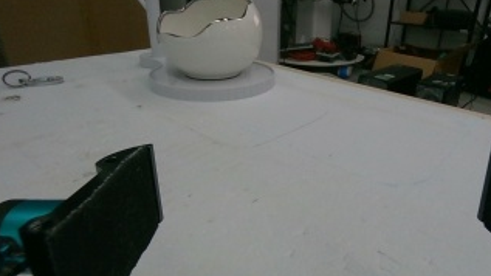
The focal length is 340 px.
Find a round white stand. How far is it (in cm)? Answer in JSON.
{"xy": [172, 86], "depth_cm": 40.0}
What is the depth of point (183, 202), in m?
0.22
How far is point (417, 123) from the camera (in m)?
0.35
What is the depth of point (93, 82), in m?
0.45
